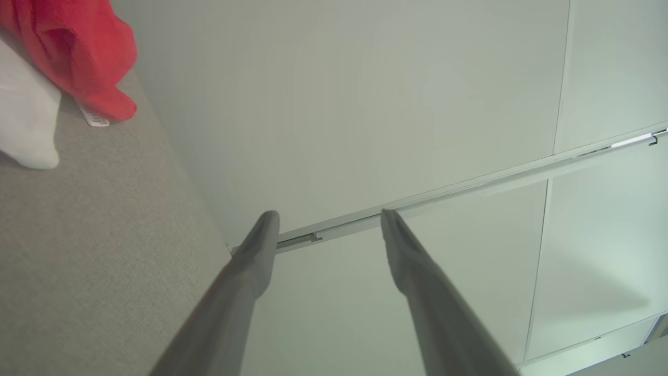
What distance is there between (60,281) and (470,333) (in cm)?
23.0

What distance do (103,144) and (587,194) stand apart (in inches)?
47.43

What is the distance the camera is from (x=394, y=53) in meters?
0.588

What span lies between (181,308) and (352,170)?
0.520m

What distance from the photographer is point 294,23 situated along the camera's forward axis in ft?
1.744

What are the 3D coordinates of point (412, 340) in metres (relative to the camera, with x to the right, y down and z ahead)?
(0.309, 0.569, 1.010)

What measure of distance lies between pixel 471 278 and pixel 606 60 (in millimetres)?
745

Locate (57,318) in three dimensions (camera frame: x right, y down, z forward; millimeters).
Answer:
(-171, 74, 146)

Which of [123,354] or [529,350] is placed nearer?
[123,354]

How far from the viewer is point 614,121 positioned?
0.733 metres

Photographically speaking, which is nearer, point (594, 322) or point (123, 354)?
point (123, 354)

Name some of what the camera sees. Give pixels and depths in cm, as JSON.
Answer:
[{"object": "garment", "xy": [68, 58], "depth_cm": 15.1}, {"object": "small white label", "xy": [93, 118], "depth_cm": 21.9}]

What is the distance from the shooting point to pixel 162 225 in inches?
10.70

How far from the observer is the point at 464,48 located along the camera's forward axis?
1.982ft

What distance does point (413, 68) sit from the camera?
1.997ft

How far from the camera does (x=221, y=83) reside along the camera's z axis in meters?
0.557

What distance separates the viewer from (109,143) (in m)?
0.232

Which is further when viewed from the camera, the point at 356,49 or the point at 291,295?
the point at 291,295
